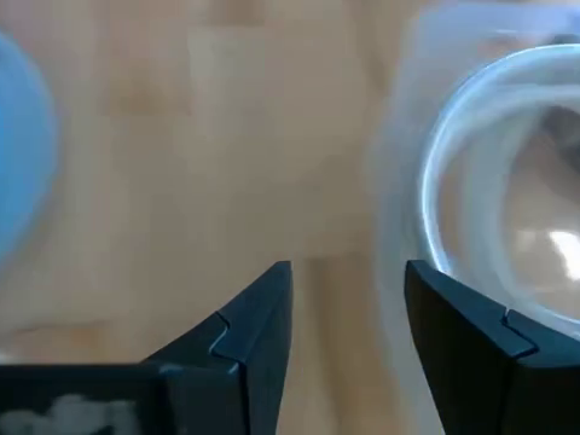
**dist the spot at (212, 328) to the spot at (65, 305) in cm?**
13.3

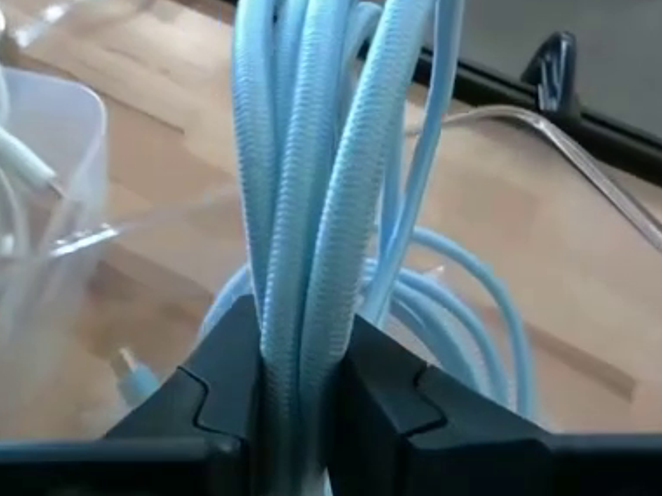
**dist the spot at (431, 187) to the spot at (70, 385) in cm?**
23.7

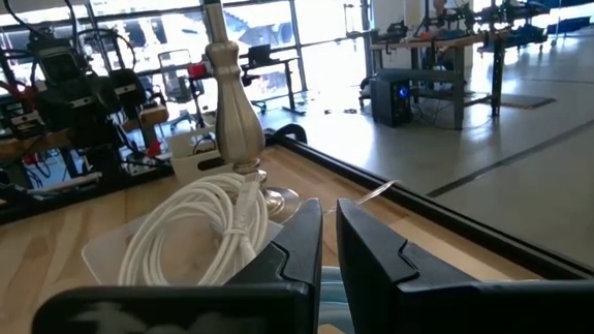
**dist the spot at (221, 112) to the spot at (379, 18) in cm?**
446.7

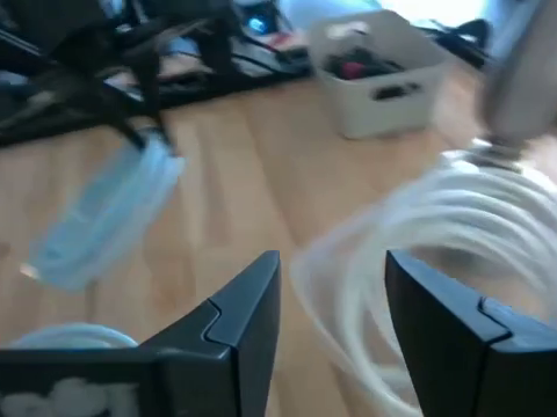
**dist the spot at (320, 333) to the spot at (290, 324) in cm?**
2.5

